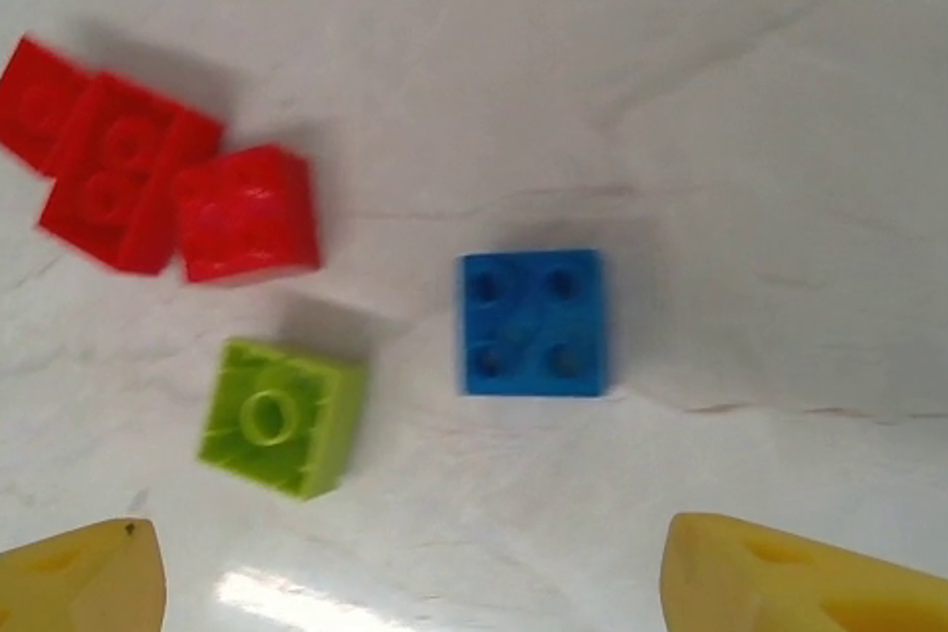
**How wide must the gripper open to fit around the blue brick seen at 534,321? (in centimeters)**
3.2

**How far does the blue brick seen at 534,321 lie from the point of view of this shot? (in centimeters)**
16.9

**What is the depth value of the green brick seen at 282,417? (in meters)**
0.193

